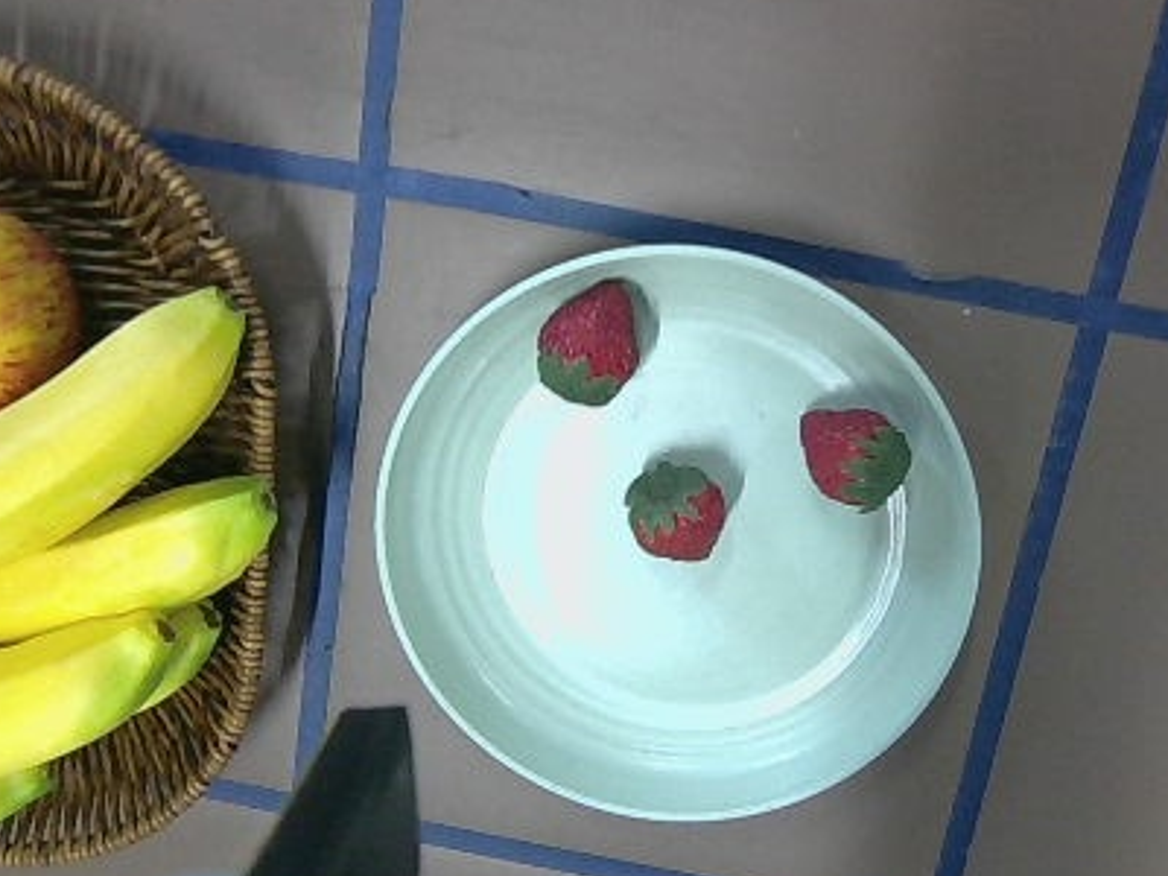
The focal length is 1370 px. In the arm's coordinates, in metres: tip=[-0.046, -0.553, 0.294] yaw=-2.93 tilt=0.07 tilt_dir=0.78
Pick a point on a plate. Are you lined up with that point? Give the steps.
Plate: pixel (731, 684)
Where the gripper would land: (830, 310)
Gap right in the picture ≈ -0.034 m
Gap up in the picture ≈ -0.134 m
Picture right, in the arm's axes = (cos(yaw), sin(yaw)) = (cos(-2.93), sin(-2.93)) = (-0.978, -0.210)
Picture up, in the arm's axes = (-sin(yaw), cos(yaw)) = (0.210, -0.978)
Move = gap right × picture right + gap up × picture up = -0.034 × (-0.978, -0.210) + (-0.134) × (0.210, -0.978) = (0.005, 0.138) m
New position = tip + move = (-0.046, -0.553) + (0.005, 0.138) = (-0.041, -0.415) m
Distance to move = √(0.005² + 0.138²) = 0.138 m
Lined up (within 0.02 m)? 0.138 ≥ 0.02, so no
